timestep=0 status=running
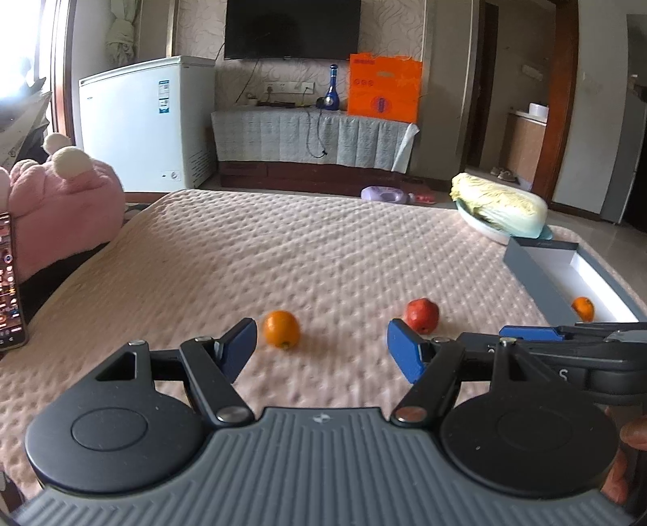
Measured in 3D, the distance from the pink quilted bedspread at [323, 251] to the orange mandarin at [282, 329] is 17.1cm.
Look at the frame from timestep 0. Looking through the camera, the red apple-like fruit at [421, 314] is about 26.6cm away.
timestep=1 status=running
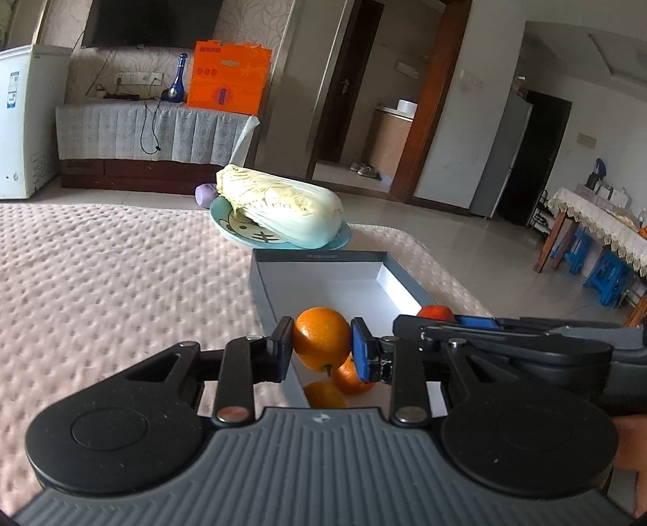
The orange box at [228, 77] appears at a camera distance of 131.1cm.
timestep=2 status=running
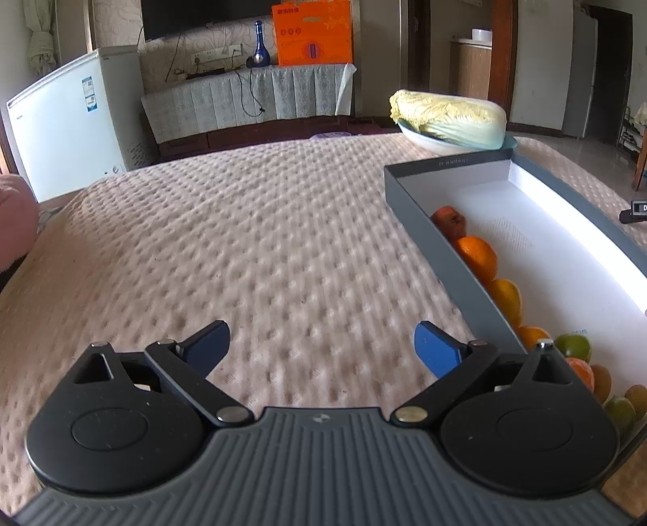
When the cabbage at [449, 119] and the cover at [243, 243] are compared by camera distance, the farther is the cabbage.
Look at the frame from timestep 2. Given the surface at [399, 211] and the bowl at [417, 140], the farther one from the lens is the bowl at [417, 140].
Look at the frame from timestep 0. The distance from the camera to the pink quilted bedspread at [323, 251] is 39.9cm.
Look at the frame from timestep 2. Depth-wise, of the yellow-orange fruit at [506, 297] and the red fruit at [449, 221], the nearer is the yellow-orange fruit.
